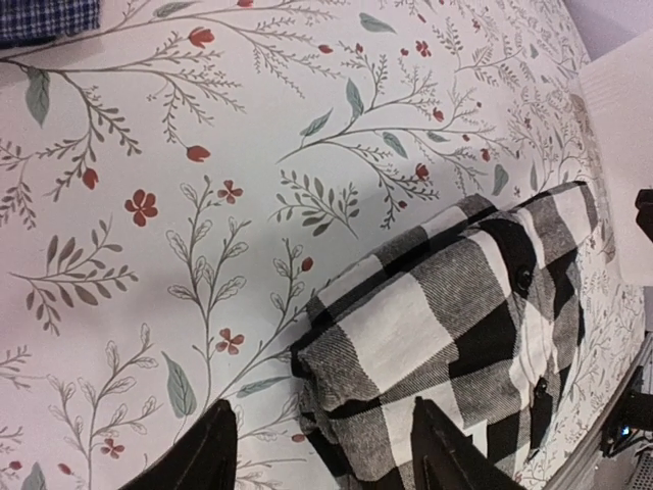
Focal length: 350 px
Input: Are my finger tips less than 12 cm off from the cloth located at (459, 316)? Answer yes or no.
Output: Yes.
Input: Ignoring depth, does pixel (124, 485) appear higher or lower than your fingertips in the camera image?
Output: Lower.
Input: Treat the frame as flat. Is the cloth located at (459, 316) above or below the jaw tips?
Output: Above.
